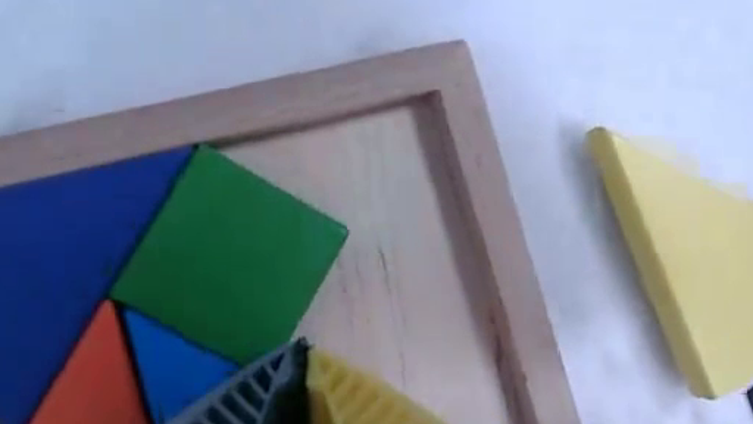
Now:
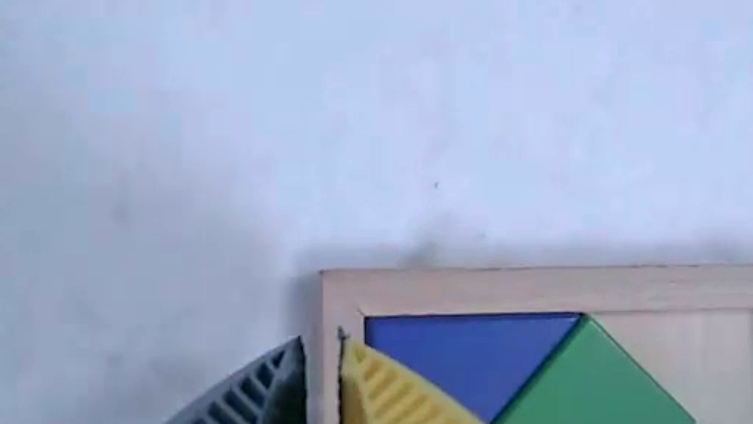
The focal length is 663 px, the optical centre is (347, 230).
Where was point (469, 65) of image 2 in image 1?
out of view
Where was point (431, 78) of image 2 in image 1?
out of view
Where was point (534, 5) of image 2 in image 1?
out of view
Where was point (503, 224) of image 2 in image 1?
[106, 73]
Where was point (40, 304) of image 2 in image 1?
out of view
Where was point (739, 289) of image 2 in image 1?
[373, 83]
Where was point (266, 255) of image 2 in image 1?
out of view
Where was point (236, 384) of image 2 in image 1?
on the gripper
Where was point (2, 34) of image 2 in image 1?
out of view
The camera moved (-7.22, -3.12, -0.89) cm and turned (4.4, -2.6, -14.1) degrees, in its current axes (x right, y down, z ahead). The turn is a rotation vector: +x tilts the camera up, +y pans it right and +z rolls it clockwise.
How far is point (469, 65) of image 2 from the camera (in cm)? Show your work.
Match in image 1: out of view, so can't triangulate
Estimated depth ≈ 15.6 cm
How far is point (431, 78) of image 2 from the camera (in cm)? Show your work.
Match in image 1: out of view, so can't triangulate
Estimated depth ≈ 15.4 cm
